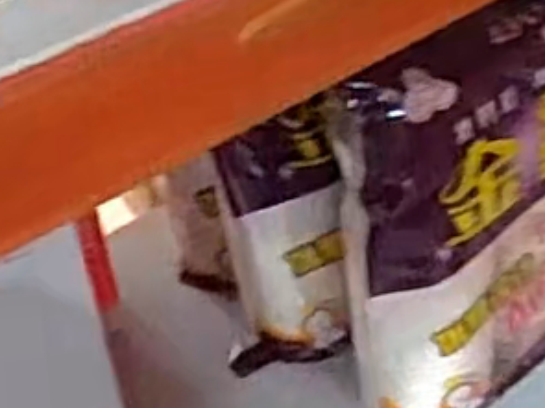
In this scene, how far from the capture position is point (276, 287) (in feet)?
2.026

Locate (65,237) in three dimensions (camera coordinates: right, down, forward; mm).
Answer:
(-94, 15, 528)

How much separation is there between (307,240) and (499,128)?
0.131m

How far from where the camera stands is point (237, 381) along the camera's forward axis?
2.076ft

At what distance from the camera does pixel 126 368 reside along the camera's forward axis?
0.638m

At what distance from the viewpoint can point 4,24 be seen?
331mm

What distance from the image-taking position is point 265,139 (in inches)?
22.32

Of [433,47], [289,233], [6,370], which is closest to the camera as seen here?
[433,47]

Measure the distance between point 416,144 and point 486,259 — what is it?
0.093 meters

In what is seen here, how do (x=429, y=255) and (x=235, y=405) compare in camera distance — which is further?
(x=235, y=405)

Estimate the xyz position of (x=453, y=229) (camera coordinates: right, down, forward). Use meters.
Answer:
(0.081, 0.012, 0.502)

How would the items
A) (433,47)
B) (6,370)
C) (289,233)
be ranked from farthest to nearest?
(289,233), (6,370), (433,47)

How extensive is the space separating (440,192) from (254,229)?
0.140 m

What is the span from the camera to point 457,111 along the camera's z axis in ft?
1.574

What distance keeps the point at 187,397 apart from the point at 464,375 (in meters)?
0.154

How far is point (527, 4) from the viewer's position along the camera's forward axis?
0.507 m

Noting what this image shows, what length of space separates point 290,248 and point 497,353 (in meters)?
0.124

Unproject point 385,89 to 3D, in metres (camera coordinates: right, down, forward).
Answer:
(0.046, -0.047, 0.460)

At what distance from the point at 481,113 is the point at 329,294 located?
6.23 inches

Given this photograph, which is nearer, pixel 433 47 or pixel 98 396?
pixel 433 47

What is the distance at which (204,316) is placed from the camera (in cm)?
68.3

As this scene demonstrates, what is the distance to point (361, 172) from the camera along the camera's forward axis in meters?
0.495

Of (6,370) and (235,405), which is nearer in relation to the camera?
(6,370)
